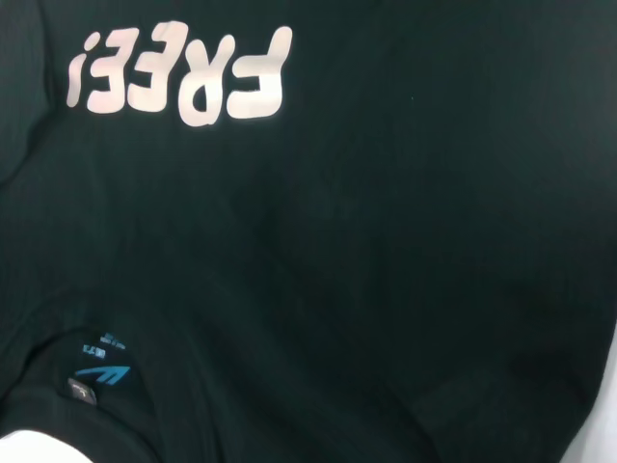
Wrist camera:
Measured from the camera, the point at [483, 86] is 229 millimetres away.
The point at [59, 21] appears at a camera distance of 403 millimetres.
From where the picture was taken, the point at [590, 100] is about 207 millimetres away.
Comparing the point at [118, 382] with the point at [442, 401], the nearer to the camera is the point at [442, 401].
